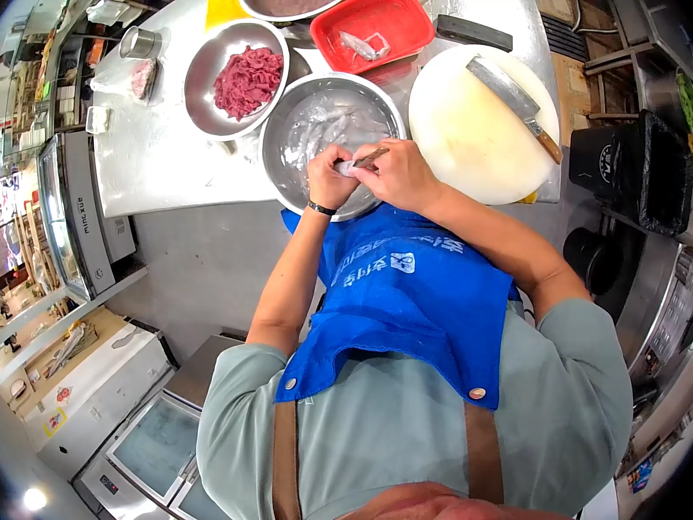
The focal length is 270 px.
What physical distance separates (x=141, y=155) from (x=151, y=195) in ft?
0.543

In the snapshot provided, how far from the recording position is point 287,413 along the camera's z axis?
0.218 meters

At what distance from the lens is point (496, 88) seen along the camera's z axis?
1.355ft

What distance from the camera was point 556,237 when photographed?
111.4 cm

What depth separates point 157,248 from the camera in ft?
6.097

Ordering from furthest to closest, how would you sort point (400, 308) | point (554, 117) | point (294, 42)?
point (294, 42)
point (554, 117)
point (400, 308)

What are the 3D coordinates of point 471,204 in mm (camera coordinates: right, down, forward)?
(169, -73, 326)

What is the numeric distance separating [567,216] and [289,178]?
1.484 metres

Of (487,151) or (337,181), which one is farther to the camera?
(487,151)

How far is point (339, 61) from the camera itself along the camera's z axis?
0.491 m

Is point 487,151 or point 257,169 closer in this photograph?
point 487,151

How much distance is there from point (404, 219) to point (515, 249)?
0.197 m

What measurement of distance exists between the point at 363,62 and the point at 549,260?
21.57 inches

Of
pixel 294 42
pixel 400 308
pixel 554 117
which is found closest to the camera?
pixel 400 308

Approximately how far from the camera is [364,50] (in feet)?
1.501

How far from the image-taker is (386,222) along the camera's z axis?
1.518 ft

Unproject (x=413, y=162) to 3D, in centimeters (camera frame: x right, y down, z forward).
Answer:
(8.6, -12.3, 31.7)

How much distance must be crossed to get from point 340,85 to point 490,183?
395 millimetres

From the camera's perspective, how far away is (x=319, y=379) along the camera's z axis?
0.800 ft

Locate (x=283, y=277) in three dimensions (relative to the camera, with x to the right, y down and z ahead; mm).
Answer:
(-109, 31, 457)

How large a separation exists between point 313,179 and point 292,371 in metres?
0.305

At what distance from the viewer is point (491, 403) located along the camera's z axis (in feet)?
0.531

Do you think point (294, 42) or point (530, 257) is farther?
point (294, 42)
